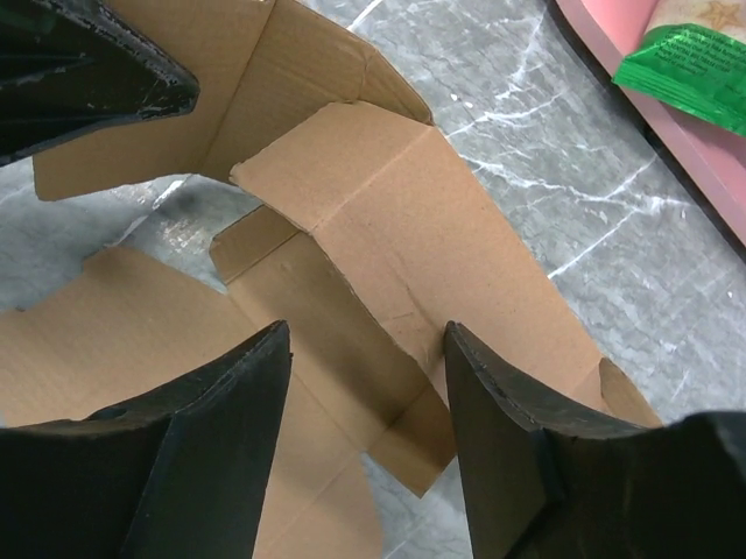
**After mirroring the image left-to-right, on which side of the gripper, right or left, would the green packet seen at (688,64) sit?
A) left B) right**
A

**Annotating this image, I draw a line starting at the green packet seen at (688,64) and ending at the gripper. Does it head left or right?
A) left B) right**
A

